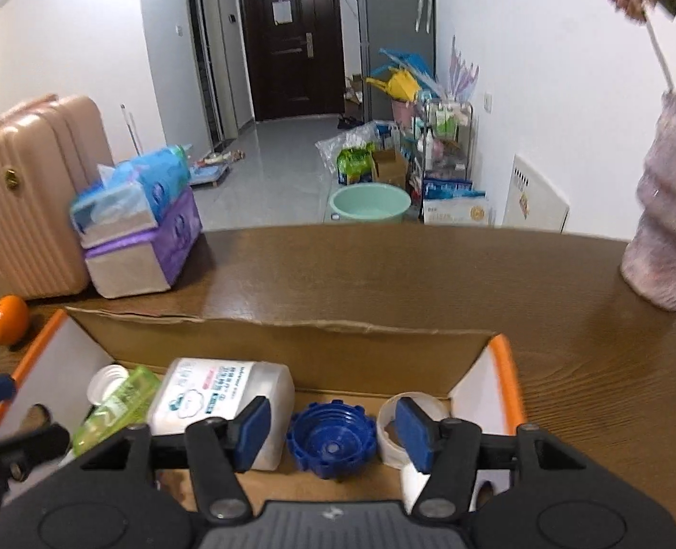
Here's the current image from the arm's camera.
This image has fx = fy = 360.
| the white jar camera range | 20 cm |
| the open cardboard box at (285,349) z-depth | 22 cm |
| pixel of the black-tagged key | black-tagged key not visible |
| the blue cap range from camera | 20 cm |
